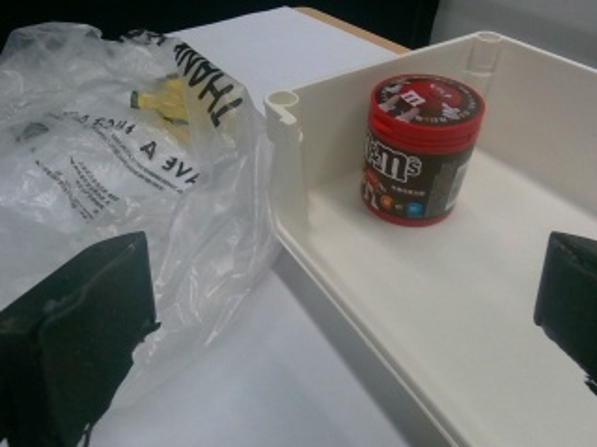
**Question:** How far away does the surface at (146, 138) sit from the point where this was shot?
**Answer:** ~12.4 in.

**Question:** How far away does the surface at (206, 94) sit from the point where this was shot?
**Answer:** ~11.8 in.

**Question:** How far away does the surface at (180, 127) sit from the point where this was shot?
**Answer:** ~12.7 in.

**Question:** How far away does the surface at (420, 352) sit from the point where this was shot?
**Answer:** ~7.8 in.

